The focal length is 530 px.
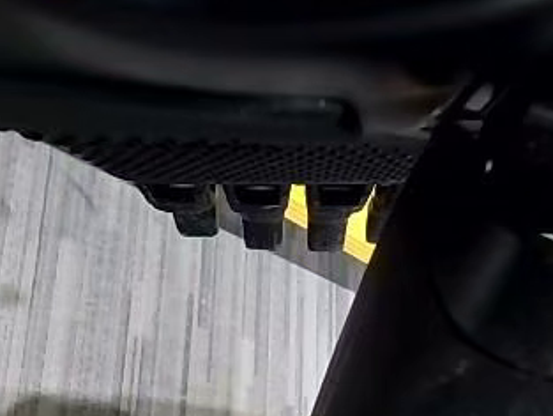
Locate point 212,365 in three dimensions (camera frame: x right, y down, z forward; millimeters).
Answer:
(-104, 257, 855)

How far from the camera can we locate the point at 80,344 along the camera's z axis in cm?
70.7

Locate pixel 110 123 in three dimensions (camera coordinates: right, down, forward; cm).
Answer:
(-2.0, -1.0, 6.7)

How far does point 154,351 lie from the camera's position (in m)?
0.79

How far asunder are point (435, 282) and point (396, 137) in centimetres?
1.8

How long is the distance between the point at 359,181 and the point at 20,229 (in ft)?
2.26

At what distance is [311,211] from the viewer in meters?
0.14

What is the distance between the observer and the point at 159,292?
32.24 inches

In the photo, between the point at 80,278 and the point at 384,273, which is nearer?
the point at 384,273

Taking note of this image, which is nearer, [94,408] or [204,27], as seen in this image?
[204,27]

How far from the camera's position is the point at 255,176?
9.3cm

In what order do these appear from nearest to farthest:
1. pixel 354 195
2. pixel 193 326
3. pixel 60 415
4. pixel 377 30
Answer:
pixel 377 30, pixel 354 195, pixel 60 415, pixel 193 326

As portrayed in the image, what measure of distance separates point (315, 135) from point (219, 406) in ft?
2.78

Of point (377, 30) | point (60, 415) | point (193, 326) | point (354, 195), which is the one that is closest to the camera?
point (377, 30)

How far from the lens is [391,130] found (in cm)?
6.3

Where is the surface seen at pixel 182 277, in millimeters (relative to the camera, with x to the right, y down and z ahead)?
(-150, 112, 859)

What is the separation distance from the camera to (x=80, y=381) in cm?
69.3

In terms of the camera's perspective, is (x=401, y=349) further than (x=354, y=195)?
No

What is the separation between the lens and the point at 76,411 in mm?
679

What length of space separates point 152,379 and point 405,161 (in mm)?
766

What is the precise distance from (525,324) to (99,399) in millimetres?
741

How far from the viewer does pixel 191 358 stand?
829mm

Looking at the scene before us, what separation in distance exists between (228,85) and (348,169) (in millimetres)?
30
